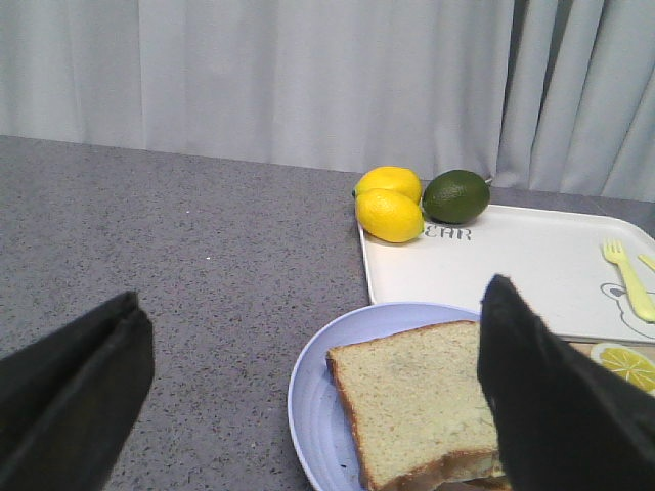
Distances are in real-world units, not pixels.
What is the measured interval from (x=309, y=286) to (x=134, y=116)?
0.394 m

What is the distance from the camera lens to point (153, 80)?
675mm

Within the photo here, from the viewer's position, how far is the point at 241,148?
2.403 feet

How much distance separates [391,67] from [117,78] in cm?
36.8

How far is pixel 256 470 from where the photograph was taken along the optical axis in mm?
304

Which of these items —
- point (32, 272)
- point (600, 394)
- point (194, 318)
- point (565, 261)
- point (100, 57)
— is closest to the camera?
point (600, 394)

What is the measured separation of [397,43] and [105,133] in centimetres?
42.3

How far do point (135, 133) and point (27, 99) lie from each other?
0.476 feet

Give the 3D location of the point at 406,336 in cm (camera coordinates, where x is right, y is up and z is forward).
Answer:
(5.9, -8.5, 37.9)

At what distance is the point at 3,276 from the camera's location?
437mm

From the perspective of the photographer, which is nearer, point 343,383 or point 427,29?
point 343,383

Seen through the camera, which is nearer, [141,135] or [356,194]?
[356,194]

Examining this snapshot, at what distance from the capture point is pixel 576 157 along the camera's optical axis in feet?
2.480

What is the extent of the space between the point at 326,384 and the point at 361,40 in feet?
1.557

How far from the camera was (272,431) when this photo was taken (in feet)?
1.084

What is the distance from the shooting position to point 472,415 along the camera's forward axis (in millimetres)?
318

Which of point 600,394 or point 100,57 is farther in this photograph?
point 100,57

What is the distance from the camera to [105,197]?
587 mm

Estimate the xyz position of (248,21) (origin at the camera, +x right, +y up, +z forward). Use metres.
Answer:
(-0.103, 0.258, 0.648)

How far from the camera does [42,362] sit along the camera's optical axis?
7.0 cm

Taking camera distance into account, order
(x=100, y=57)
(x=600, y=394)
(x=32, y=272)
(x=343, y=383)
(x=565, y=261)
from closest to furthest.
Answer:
(x=600, y=394) < (x=343, y=383) < (x=32, y=272) < (x=565, y=261) < (x=100, y=57)

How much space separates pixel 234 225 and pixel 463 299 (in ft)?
0.848

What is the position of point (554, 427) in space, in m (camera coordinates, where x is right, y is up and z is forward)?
(0.036, -0.032, 0.080)
